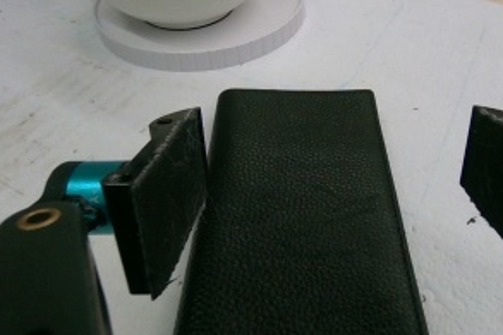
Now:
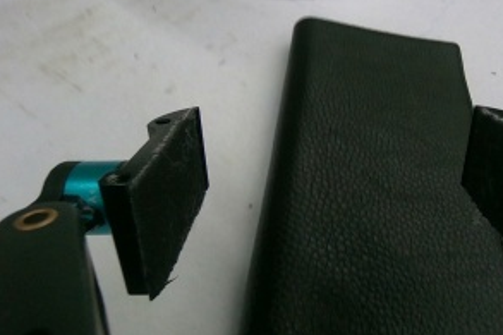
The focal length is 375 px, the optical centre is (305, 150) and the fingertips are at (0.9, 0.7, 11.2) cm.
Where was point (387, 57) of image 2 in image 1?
[303, 115]
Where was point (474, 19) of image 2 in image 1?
[397, 58]
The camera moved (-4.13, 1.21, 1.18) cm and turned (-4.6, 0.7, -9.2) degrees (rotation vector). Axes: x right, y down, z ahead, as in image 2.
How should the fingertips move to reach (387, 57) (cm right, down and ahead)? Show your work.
Same point in image 1: (303, 115)
Lens distortion: small
Without the rotation = (303, 115) rotated by (4.6, -0.7, 9.2) degrees = (307, 84)
Parallax in x = 307 - 387 = -80 px
Pixels from centre = 307 - 305 = 2 px
Depth = (focal length · move right - pixels from centre · move ahead) / parallax = (375 · (-4.13) - 2 · 1.18) / (-80) = (-1548.75 - 2.36) / (-80) = -1551.11 / (-80) = 19.4 cm
Right of the camera = (x - centre x) · depth / focal length = (387 - 305) · 19.4 / 375 = 4.2 cm
Down from the camera = (y - centre y) · depth / focal length = (57 - 150) · 19.4 / 375 = -4.8 cm
From the fingertips = (right, down, depth) - fingertips = (4.2, -4.8, 19.4) - (0.9, 0.7, 11.2) = (3.3, -5.5, 8.2) cm
Would closing now pinch that exact spot? no
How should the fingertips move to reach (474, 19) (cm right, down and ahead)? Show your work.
Same point in image 1: (397, 58)
Lens distortion: small
Without the rotation = (397, 58) rotated by (4.6, -0.7, 9.2) degrees = (410, 42)
Parallax in x = 410 - 474 = -64 px
Pixels from centre = 410 - 305 = 105 px
Depth = (focal length · move right - pixels from centre · move ahead) / parallax = (375 · (-4.13) - 105 · 1.18) / (-64) = (-1548.75 - 123.9) / (-64) = -1672.65 / (-64) = 26.1 cm
Right of the camera ≈ 11.9 cm
Down from the camera ≈ -9.2 cm
From the fingertips = (right, down, depth) - fingertips = (11.9, -9.2, 26.1) - (0.9, 0.7, 11.2) = (11.0, -9.9, 14.9) cm
Would closing now pinch that exact spot? no
